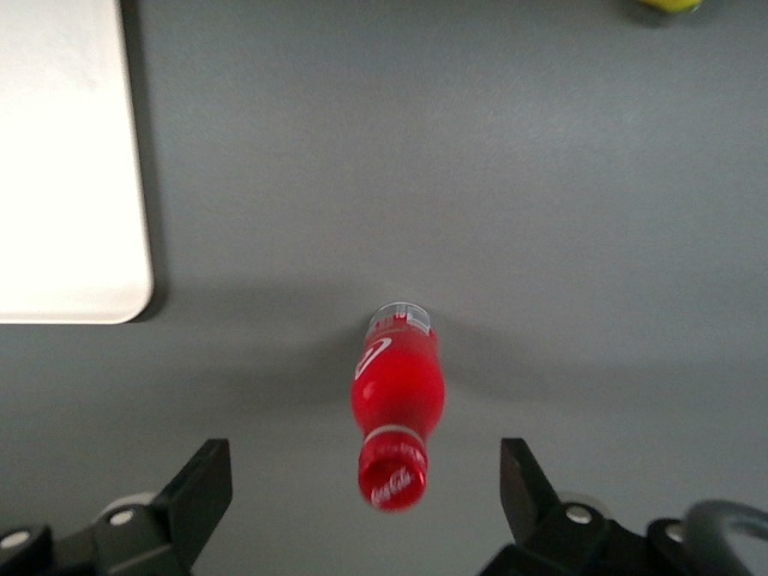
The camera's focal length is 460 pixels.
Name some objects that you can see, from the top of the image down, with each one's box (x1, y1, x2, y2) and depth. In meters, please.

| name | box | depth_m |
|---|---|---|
| white rectangular tray | [0, 0, 152, 324] | 0.342 |
| red coca-cola bottle | [352, 302, 445, 511] | 0.224 |

